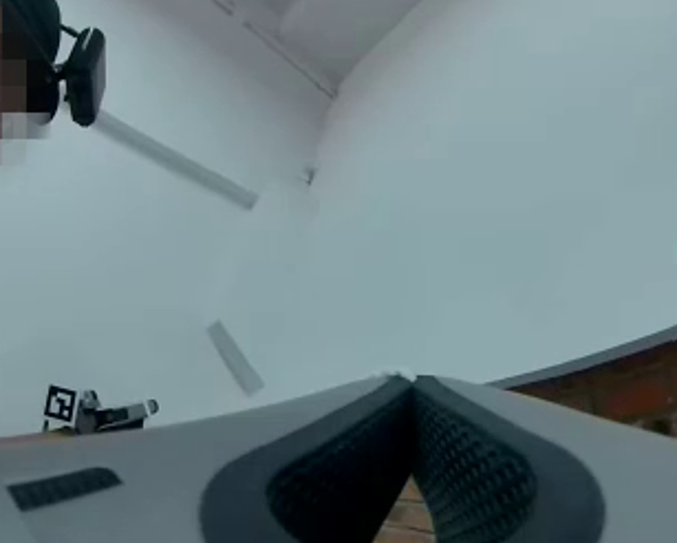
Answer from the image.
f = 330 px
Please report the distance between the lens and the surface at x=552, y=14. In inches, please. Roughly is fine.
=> 20 inches or so.
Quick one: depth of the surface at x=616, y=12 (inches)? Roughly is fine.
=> Somewhere near 14 inches.
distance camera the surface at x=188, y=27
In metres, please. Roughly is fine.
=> About 1.30 metres.
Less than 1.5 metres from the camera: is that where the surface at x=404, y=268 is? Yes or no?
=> Yes
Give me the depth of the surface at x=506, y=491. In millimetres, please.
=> 65 millimetres, roughly.
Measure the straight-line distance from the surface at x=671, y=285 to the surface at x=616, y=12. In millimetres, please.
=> Best guess: 537 millimetres.
